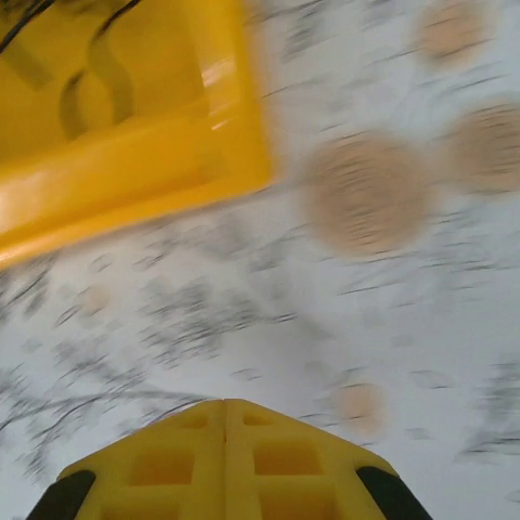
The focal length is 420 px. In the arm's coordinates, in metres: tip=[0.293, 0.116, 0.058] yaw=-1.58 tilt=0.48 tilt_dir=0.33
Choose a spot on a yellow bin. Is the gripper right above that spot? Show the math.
Yellow bin: pixel (65, 94)
Going straight down, the gripper lands at: (245, 369)
Error right in the image ≈ -0.060 m
Error up in the image ≈ 0.093 m
Image right, in the arm's axes = (cos(yaw), sin(yaw)) = (cos(-1.58), sin(-1.58)) = (-0.009, -1.000)
Image up, in the arm's axes = (-sin(yaw), cos(yaw)) = (1.000, -0.009)
Move = error right · image right + error up · image up = -0.060 · (-0.009, -1.000) + 0.093 · (1.000, -0.009) = (0.094, 0.059) m
Target = tip + move = (0.293, 0.116) + (0.094, 0.059) = (0.387, 0.175) m
Length of the move = √(0.094² + 0.059²) = 0.111 m
Lined up (within 0.02 m)? 0.111 ≥ 0.02, so no
